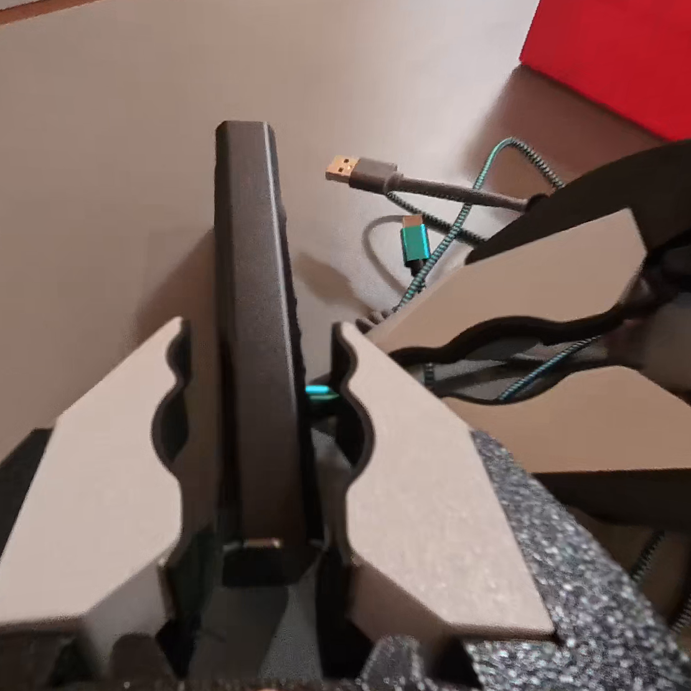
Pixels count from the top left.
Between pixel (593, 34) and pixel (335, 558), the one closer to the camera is pixel (335, 558).
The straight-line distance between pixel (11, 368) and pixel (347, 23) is 34.1 centimeters.
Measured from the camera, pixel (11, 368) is 17.0 centimeters away.
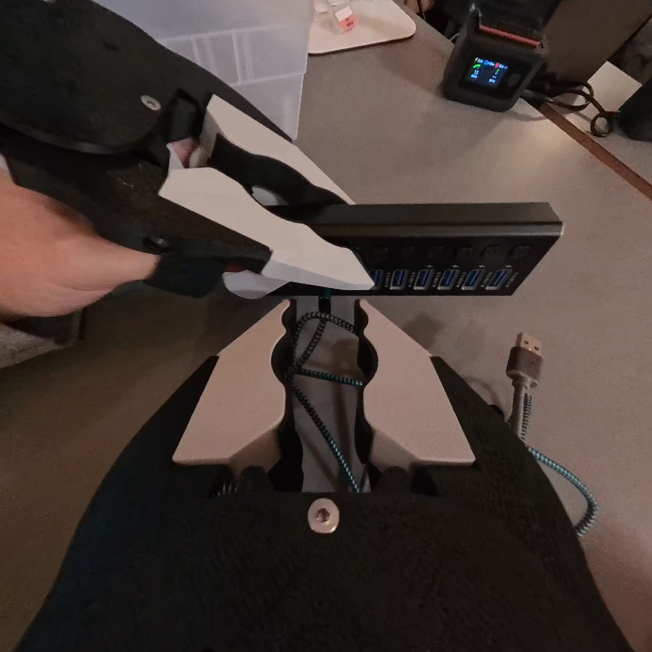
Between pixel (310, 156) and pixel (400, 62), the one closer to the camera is pixel (310, 156).
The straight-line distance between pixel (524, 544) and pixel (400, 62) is 41.8 centimeters.
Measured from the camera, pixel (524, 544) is 5.0 centimeters away.
